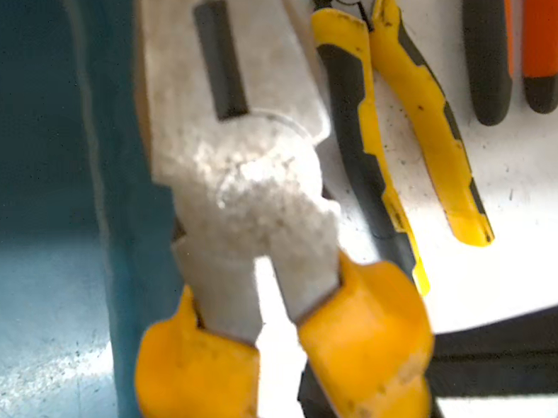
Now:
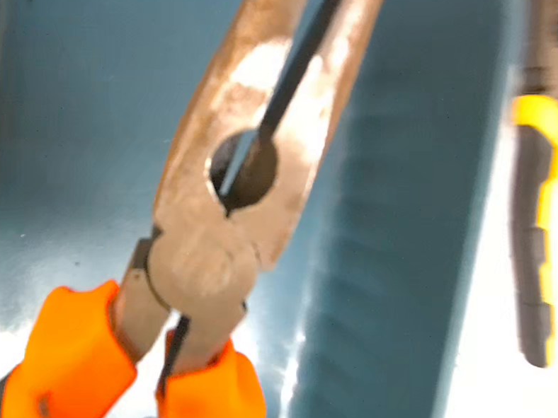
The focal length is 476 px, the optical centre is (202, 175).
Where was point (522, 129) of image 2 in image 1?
[321, 50]
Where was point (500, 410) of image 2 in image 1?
hidden
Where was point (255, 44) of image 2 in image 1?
moved
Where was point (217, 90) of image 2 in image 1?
moved
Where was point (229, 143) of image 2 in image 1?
moved
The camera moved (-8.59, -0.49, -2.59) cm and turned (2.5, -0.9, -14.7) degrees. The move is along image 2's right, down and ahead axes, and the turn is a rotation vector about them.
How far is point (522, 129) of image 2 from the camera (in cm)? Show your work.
Same point in image 1: (321, 50)
Lens distortion: small, but non-square pixels can throw off triangulation
Depth ≈ 21.9 cm
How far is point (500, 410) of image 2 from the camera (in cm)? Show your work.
Same point in image 1: hidden, so can't triangulate
Depth ≈ 24.4 cm
